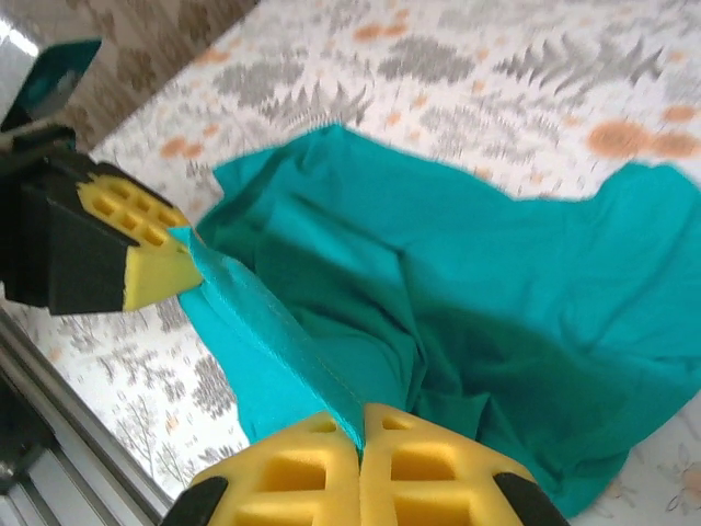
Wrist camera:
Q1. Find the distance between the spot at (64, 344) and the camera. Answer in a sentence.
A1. As far as I can tell, the spot at (64, 344) is 41.4 cm from the camera.

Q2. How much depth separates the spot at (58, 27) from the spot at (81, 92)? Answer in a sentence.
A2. The depth gap between the spot at (58, 27) and the farther spot at (81, 92) is 49.9 cm.

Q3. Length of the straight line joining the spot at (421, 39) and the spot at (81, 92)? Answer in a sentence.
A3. The distance separating the spot at (421, 39) and the spot at (81, 92) is roughly 51.5 cm.

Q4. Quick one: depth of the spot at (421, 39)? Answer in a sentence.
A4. In camera coordinates, the spot at (421, 39) has a depth of 53.5 cm.

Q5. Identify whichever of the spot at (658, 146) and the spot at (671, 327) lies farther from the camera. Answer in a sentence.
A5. Depth comparison of the spot at (658, 146) and the spot at (671, 327): the farther is the spot at (658, 146).

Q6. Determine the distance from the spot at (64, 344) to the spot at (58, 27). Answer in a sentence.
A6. The Euclidean distance from the spot at (64, 344) to the spot at (58, 27) measures 36.0 cm.

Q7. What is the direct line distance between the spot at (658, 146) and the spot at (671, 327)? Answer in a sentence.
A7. Going straight from the spot at (658, 146) to the spot at (671, 327) covers 17.2 cm.

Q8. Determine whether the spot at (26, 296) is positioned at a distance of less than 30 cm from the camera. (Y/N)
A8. Y

